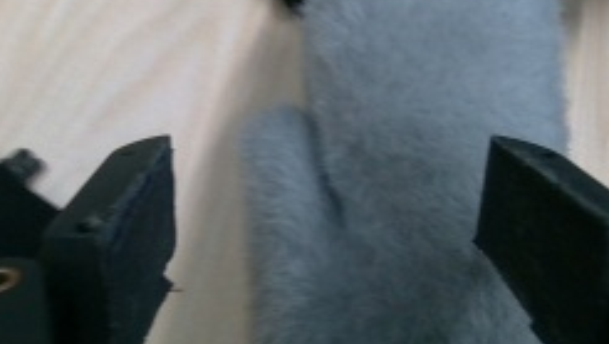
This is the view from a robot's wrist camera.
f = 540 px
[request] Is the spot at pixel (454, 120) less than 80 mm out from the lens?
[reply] No
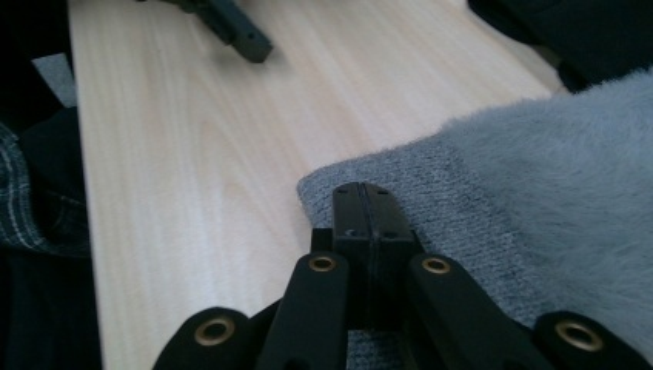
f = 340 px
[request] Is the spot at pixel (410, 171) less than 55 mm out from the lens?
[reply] No
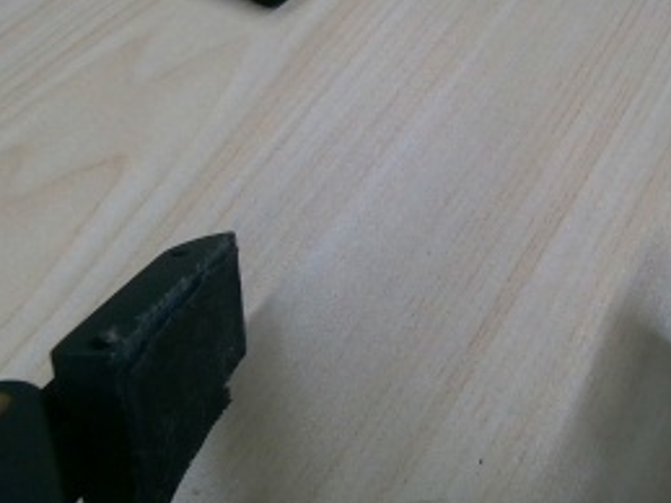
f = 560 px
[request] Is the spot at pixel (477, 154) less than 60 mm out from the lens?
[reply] No
